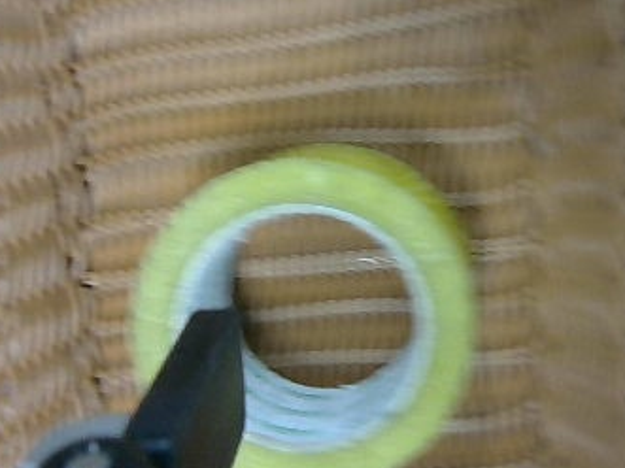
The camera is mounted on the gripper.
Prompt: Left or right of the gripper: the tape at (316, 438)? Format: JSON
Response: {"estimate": "left"}

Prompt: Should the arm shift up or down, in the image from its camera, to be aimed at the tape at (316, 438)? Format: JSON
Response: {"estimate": "down"}

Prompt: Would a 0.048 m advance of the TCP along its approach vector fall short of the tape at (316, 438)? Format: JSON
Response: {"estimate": true}

